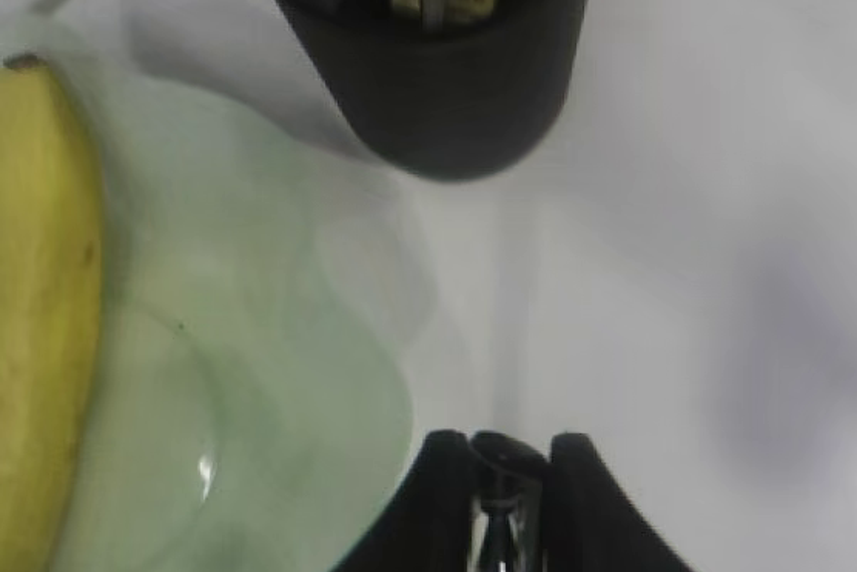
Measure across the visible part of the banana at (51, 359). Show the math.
Physical size: about 14.0 cm
Endpoints: (51, 70), (51, 557)
Size in pixels = 557 - 70 = 487 px
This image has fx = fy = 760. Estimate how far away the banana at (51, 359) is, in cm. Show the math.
Distance from the camera = focal length * physical size / size in pixels = 760 * 14.0 / 487 = 21.8 cm
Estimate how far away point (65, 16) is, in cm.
25.5
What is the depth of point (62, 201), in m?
0.201
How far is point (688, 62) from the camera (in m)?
0.251
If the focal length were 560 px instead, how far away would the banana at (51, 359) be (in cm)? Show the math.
Distance from the camera = focal length * physical size / size in pixels = 560 * 14.0 / 487 = 16.1 cm
